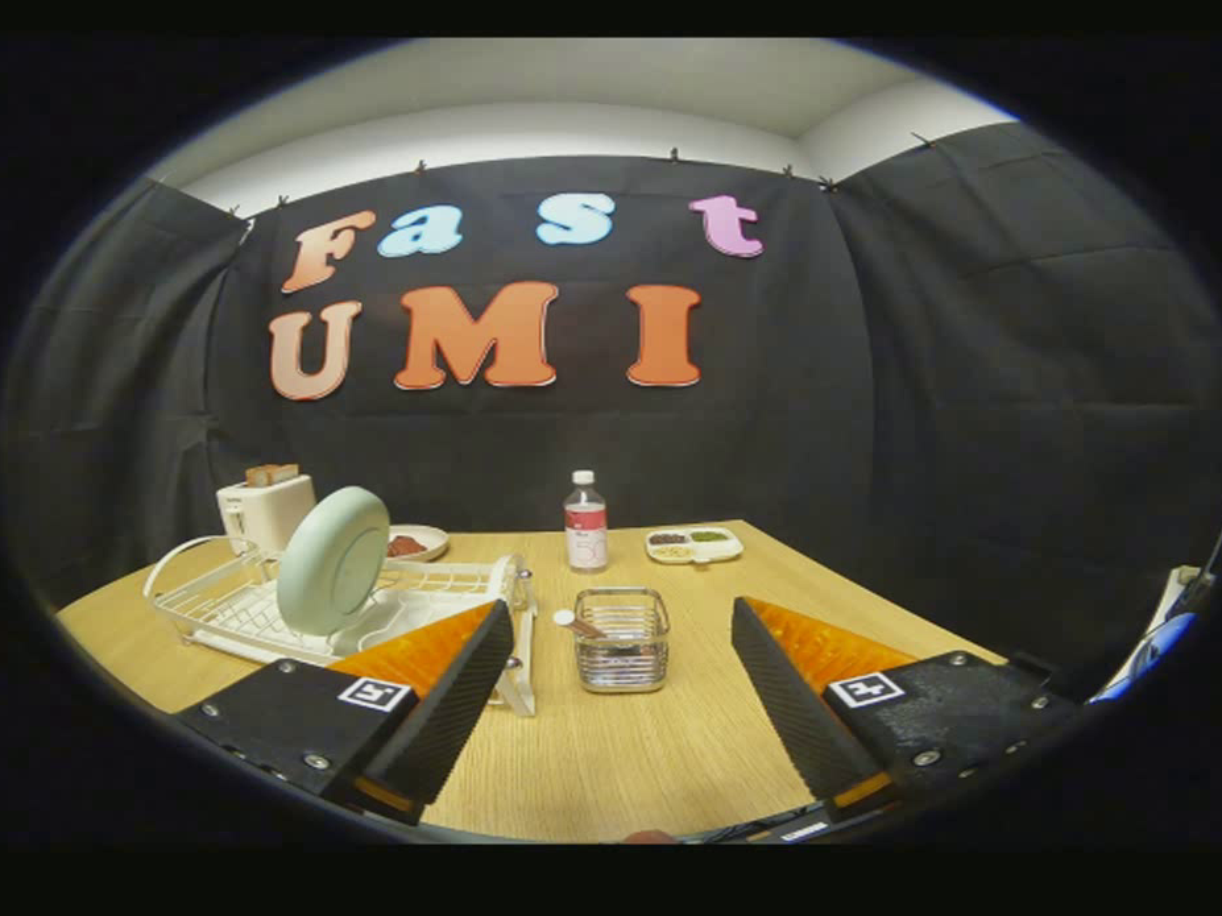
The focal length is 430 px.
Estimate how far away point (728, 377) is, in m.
0.893
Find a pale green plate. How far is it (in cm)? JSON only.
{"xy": [332, 559], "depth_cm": 30.8}
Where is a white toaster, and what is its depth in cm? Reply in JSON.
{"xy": [266, 512], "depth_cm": 56.0}
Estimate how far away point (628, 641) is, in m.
0.315
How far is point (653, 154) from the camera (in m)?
0.874
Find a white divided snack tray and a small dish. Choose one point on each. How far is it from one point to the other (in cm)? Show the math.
White divided snack tray: pixel (692, 544), depth ≈ 70.8 cm
Small dish: pixel (417, 542), depth ≈ 73.9 cm
Gap in the image plane ≈ 49.9 cm
Depth gap = 73.9 - 70.8 = 3.1 cm
Straight-line distance = sqrt(gap in the image plane^2 + depth gap^2) = sqrt(49.9^2 + 3.1^2) = 50.0 cm
